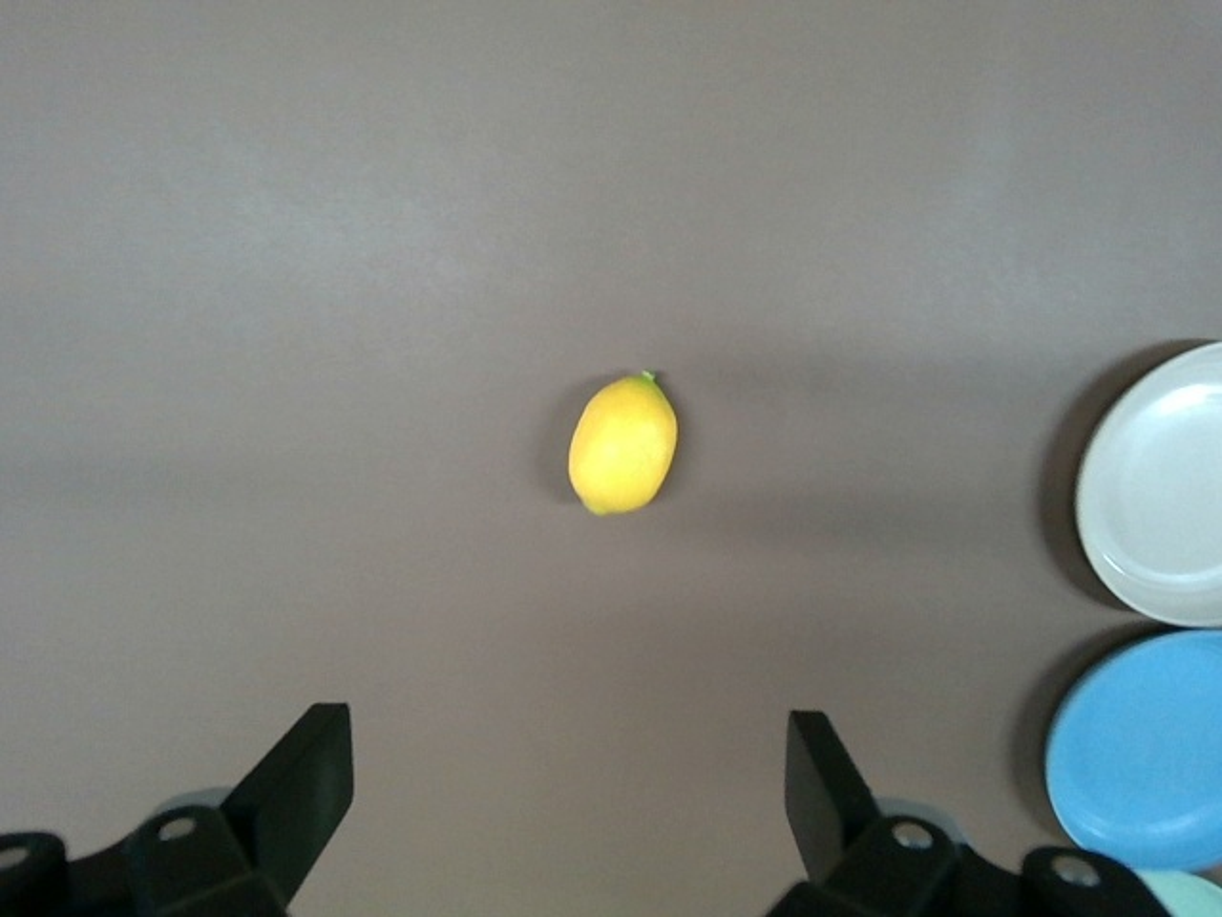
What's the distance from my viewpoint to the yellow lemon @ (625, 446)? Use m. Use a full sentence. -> The distance between the lens and the yellow lemon @ (625, 446) is 0.438 m.
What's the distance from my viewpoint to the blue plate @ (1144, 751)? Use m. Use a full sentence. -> The distance between the lens and the blue plate @ (1144, 751) is 0.552 m.
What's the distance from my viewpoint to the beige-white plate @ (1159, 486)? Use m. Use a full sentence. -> The distance between the lens and the beige-white plate @ (1159, 486) is 0.504 m.
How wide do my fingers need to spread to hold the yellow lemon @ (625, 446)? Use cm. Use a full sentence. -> Measured across, the yellow lemon @ (625, 446) comes to 6.5 cm.
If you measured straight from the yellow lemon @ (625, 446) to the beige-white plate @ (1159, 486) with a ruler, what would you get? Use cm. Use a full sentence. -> Measured in 3D, the distance from the yellow lemon @ (625, 446) to the beige-white plate @ (1159, 486) is 37.5 cm.
